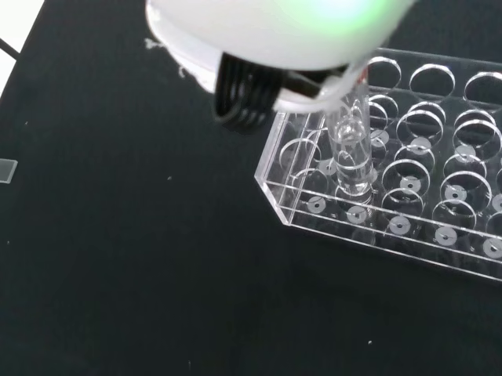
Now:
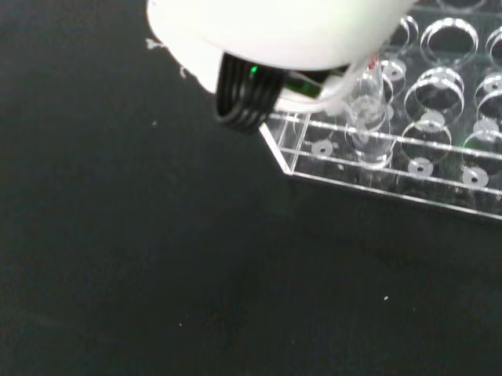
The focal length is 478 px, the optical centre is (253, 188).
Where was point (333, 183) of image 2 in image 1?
[326, 235]
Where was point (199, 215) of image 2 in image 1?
[208, 262]
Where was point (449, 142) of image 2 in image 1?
[425, 204]
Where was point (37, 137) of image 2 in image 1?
[63, 187]
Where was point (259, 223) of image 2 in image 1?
[260, 270]
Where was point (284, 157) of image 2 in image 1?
[283, 211]
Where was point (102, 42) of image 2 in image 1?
[124, 105]
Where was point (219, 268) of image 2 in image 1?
[224, 309]
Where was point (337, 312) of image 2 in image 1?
[328, 352]
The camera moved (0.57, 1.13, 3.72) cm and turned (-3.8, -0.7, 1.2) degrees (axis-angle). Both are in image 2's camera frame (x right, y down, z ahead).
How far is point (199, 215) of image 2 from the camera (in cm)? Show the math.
In image 1: (208, 262)
Lens distortion: small
Without the rotation = (208, 262) rotated by (3.8, 0.7, -1.2) degrees = (215, 231)
Disparity in x = 215 - 199 = 16 px
Pixels from centre = 215 - 253 = -38 px
Depth = (focal length · move right - pixels from centre · move ahead) / disparity = (478 · 0.57 - (-38) · 3.72) / 16 = (272.46 - (-141.36)) / 16 = 413.82 / 16 = 25.9 cm
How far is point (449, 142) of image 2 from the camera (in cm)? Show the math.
In image 1: (425, 204)
Lens distortion: small
Without the rotation = (425, 204) rotated by (3.8, 0.7, -1.2) degrees = (432, 169)
Disparity in y = 169 - 142 = 27 px
Pixels from centre = 169 - 188 = -19 px
Depth = (focal length · move down - pixels from centre · move ahead) / disparity = (478 · 1.13 - (-19) · 3.72) / 27 = (540.14 - (-70.68)) / 27 = 610.82 / 27 = 22.6 cm
